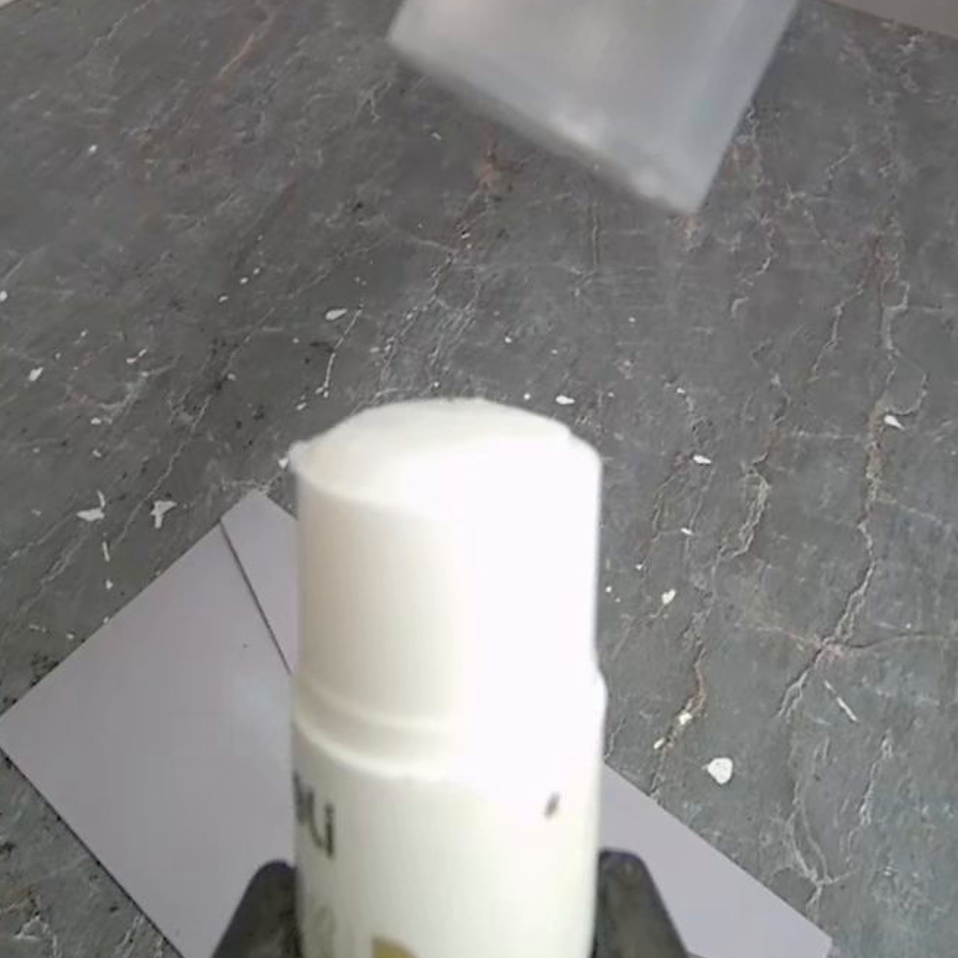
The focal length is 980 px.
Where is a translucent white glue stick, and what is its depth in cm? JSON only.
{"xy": [447, 498], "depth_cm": 6.7}
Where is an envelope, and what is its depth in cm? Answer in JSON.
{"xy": [145, 736], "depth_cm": 29.3}
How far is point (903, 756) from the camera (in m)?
0.292
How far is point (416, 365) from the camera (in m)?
0.398
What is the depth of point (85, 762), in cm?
28.8
